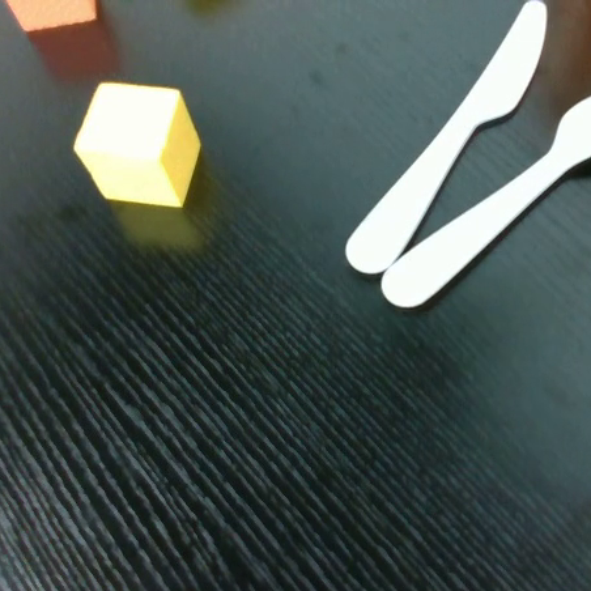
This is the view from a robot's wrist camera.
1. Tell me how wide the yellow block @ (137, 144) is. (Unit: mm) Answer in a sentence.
The estimated width of the yellow block @ (137, 144) is 53 millimetres.
